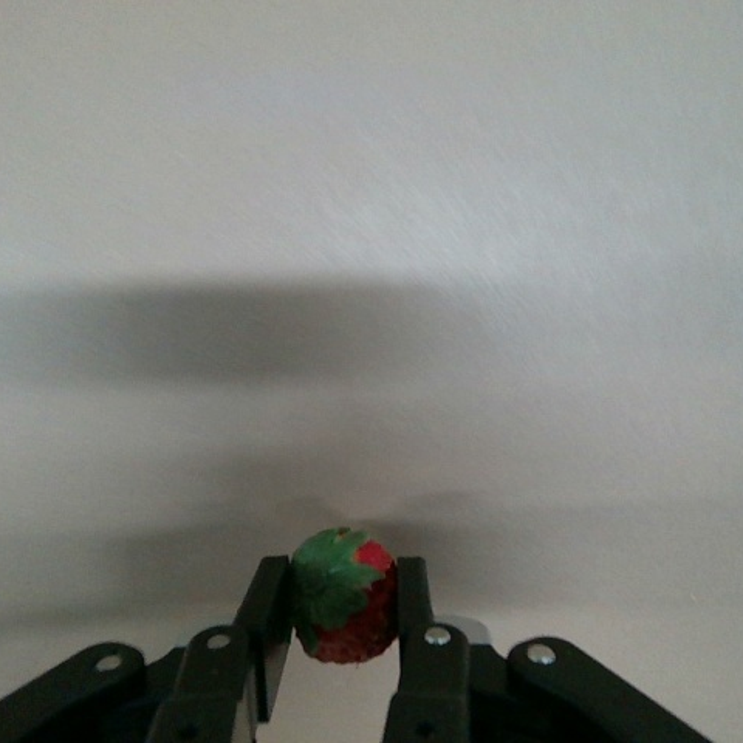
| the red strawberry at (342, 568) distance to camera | 5.7 inches. |
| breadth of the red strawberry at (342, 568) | 1.0 inches. |
